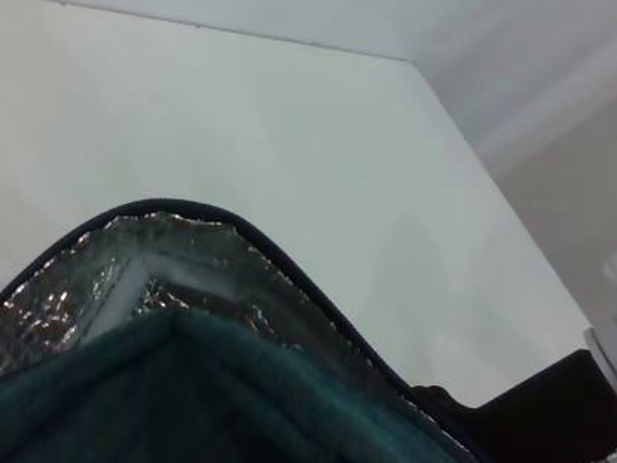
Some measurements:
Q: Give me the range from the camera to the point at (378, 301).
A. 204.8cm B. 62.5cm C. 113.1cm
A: B. 62.5cm
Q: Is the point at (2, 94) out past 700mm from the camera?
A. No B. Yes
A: A. No
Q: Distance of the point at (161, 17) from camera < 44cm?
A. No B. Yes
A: A. No
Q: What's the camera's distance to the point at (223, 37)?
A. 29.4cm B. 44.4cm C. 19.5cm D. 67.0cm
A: D. 67.0cm
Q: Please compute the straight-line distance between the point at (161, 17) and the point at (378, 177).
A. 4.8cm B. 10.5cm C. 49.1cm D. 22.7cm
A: D. 22.7cm
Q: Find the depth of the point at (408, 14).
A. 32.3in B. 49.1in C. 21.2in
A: A. 32.3in
